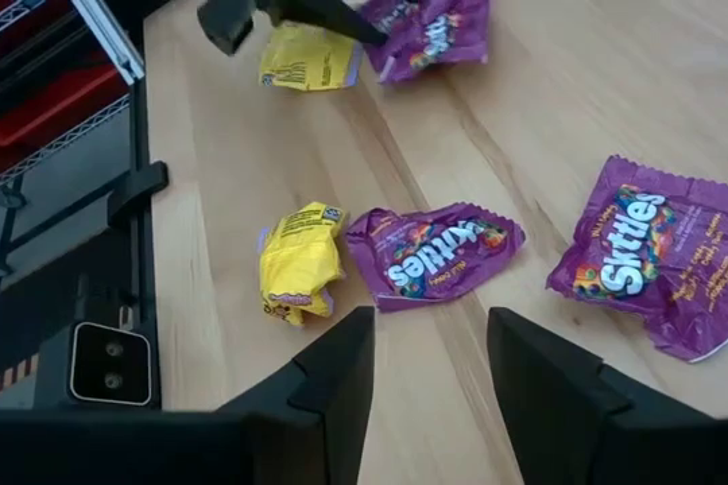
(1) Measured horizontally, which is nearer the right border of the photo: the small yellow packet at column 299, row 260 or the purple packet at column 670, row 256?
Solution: the purple packet
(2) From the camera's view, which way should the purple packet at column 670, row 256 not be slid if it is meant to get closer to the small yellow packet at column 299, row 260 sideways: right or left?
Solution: right
